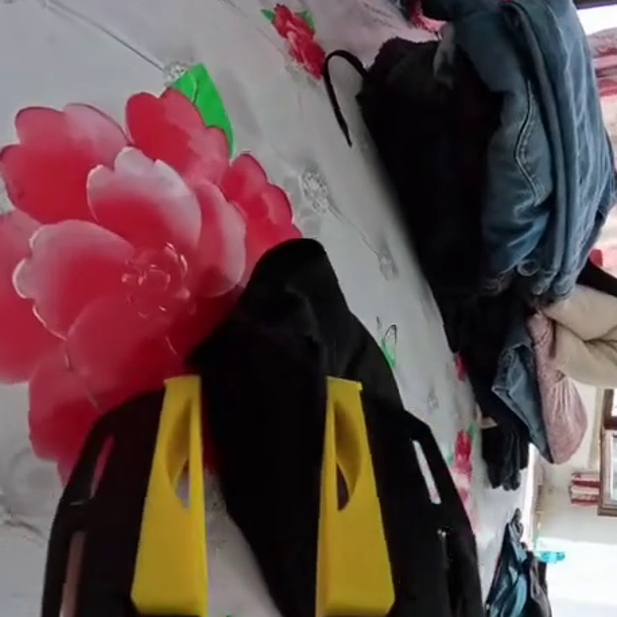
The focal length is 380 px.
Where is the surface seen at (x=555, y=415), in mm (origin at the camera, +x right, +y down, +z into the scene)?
(379, 145, 492)

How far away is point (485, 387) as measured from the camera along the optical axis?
20.16 inches

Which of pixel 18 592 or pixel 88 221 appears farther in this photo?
pixel 88 221

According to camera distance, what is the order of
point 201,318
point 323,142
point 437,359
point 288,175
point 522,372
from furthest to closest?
point 522,372 > point 437,359 > point 323,142 > point 288,175 > point 201,318

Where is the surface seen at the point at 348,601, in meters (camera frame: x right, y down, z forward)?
(0.008, 0.051, 0.053)

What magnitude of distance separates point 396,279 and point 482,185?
11.6cm

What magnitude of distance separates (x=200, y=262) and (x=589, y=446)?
238.1 centimetres

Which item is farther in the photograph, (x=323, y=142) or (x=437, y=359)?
(x=437, y=359)

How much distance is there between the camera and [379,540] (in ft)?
0.215

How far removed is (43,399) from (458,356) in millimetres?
483

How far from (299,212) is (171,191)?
0.091 m

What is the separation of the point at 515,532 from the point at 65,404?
120.0 cm

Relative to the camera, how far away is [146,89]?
0.151 meters

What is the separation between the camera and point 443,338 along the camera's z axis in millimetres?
437

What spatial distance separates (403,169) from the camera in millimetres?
326

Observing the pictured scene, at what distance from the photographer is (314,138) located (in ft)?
0.845

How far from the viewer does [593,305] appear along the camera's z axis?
0.470 metres

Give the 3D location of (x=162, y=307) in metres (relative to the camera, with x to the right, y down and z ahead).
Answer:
(-0.058, -0.001, 0.145)

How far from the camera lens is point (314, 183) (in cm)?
24.8

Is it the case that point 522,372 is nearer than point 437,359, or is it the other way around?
point 437,359

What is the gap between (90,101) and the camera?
0.129 metres

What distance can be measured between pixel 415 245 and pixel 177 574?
14.87 inches

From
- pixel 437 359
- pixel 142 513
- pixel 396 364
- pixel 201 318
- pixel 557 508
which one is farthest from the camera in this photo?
pixel 557 508
